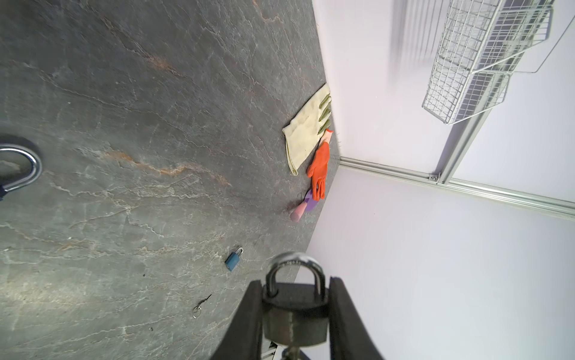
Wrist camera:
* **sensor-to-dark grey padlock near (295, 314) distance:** 8.7 cm.
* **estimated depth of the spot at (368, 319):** 65.6 cm.
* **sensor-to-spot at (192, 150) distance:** 27.1 cm.
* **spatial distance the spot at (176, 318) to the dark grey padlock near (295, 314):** 31.8 cm.
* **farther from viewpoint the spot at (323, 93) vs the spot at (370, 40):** The spot at (323, 93).
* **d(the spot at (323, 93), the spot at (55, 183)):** 54.4 cm.
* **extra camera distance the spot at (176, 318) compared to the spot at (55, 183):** 13.7 cm.
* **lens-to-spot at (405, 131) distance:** 67.8 cm.
